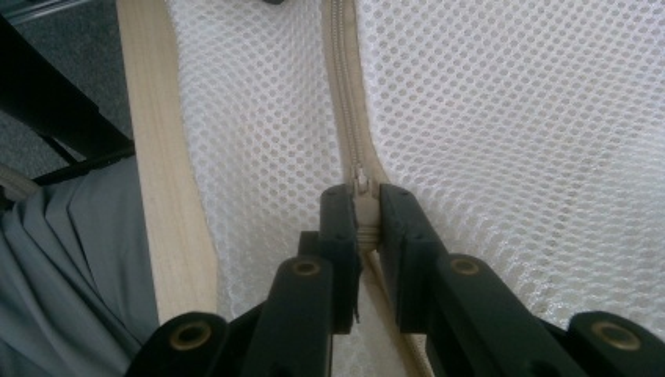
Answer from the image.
As far as I can tell, the spot at [21, 54] is 0.25m from the camera.
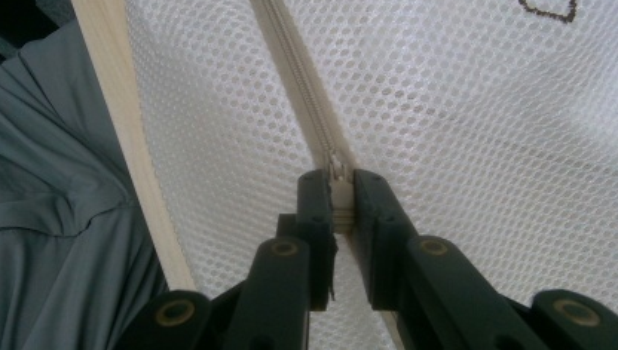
As far as I can tell, the spot at [189, 230] is 0.13m from the camera.
